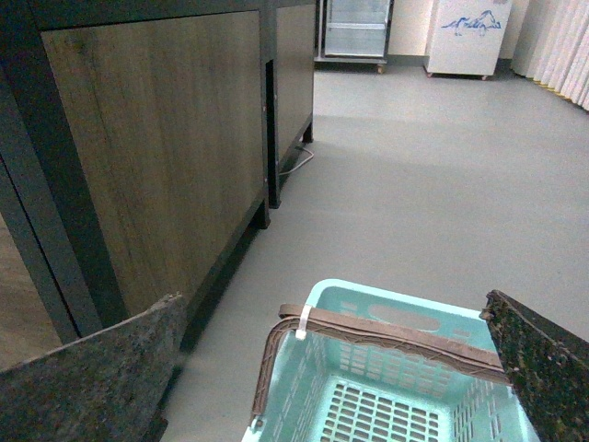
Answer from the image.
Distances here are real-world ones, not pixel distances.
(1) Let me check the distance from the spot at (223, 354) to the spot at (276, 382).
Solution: 34 cm
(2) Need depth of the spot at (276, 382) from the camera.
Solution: 41 cm
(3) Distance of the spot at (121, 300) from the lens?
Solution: 43 cm
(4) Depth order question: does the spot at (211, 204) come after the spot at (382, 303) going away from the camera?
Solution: yes
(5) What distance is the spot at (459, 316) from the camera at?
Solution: 53 cm
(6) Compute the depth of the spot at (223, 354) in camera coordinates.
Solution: 71 cm
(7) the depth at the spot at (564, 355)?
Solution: 7 cm
